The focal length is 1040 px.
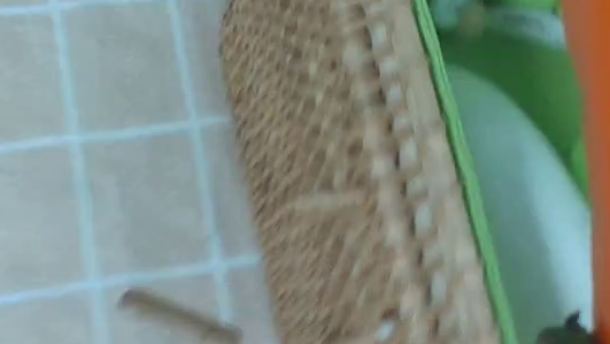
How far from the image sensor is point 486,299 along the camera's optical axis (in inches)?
8.88

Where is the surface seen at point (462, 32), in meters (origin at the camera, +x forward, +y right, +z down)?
(0.320, 0.048, -0.043)

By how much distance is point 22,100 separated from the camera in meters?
0.355

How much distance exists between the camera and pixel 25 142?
350mm

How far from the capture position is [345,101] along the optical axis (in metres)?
0.244

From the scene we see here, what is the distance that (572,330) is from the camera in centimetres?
10.8

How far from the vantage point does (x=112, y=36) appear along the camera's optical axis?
0.370m

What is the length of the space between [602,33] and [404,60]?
0.146m

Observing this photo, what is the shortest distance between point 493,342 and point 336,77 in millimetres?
71

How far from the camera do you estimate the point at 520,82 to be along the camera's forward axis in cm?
31.6

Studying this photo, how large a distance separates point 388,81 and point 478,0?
3.84 inches

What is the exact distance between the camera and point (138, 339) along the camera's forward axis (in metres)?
0.334

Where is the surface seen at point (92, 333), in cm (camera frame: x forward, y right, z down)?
(33.2, -6.8, 5.1)

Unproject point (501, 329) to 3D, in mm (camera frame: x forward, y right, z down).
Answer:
(225, 42, 34)

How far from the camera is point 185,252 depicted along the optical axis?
1.139ft
